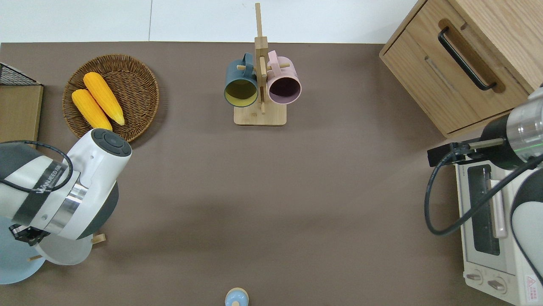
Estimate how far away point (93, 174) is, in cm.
45.0
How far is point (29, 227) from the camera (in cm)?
56.0
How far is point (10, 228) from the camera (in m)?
0.547
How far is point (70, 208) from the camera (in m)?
0.418
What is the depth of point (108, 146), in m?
0.474
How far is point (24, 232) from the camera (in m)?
0.563
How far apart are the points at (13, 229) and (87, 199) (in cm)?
25.0
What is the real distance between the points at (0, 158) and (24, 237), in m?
0.275
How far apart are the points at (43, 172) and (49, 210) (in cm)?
5.4
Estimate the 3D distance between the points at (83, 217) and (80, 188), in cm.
4.2
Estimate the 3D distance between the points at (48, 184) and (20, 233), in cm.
24.4
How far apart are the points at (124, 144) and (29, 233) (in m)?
0.307
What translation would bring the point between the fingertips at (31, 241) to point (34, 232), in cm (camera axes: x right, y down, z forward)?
3.1, -2.7, -3.0
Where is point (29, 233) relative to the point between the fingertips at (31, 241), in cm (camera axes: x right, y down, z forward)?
3.0, -2.9, -4.3
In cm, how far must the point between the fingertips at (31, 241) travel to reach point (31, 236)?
6.0
